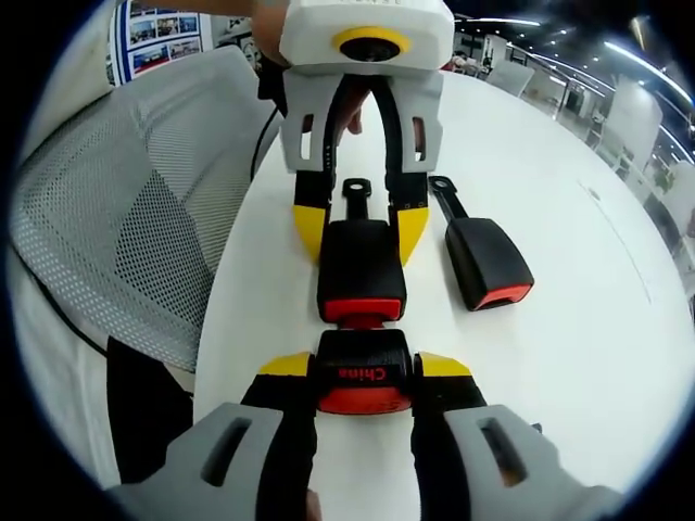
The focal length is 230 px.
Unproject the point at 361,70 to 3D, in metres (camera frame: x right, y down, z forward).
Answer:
(0.004, -0.097, 0.088)

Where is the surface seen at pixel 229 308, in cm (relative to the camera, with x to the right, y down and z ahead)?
(-8.7, 3.4, 14.3)

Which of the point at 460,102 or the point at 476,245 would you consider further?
the point at 460,102

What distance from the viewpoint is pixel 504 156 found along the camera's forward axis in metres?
0.276

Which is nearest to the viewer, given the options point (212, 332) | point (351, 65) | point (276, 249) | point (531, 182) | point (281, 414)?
point (281, 414)

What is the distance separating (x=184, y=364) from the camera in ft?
0.384

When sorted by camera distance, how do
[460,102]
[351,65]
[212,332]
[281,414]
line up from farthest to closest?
[460,102], [212,332], [351,65], [281,414]

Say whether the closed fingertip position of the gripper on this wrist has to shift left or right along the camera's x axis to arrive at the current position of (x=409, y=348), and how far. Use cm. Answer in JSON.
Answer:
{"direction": "right", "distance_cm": 3.0}

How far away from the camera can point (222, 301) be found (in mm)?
147

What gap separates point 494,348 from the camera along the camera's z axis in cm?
12.5

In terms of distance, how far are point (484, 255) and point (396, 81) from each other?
0.120m

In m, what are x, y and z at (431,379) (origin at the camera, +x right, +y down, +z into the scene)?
(0.032, 0.048, 0.080)

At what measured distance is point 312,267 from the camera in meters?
0.165

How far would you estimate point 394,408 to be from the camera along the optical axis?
94 millimetres

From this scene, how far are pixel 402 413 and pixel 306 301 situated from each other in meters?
0.093

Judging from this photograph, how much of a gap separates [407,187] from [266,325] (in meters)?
0.125

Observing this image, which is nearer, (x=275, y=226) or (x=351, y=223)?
(x=351, y=223)

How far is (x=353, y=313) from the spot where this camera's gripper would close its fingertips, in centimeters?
3.2

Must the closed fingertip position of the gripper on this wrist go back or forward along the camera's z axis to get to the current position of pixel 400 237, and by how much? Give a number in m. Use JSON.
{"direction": "forward", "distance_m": 0.024}

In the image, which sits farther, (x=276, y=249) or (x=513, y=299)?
(x=276, y=249)

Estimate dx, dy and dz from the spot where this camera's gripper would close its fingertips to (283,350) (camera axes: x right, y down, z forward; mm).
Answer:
(-46, -7, 3)

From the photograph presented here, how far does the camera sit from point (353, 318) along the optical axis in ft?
0.420

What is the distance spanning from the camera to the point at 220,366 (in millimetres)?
119

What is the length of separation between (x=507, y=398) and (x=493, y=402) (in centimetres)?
1.2

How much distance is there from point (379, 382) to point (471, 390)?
0.139ft

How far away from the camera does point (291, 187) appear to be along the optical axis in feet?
0.738

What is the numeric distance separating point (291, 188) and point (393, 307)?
166 mm
